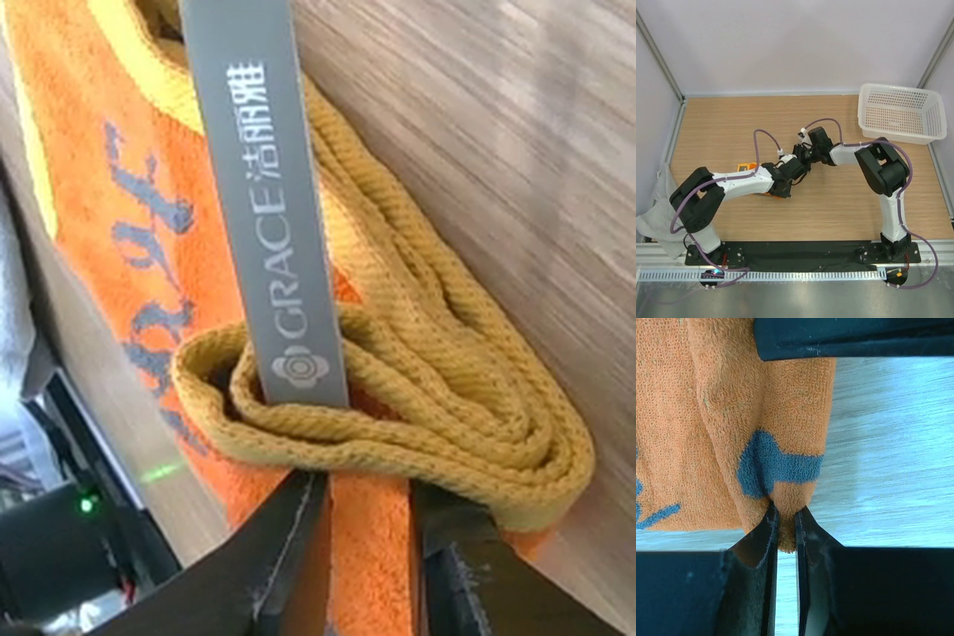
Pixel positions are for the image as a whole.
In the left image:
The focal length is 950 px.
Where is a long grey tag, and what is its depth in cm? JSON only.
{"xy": [257, 185], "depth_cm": 10.8}
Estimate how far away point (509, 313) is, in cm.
14.0
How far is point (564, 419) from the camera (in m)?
0.132
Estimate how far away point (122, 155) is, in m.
0.213
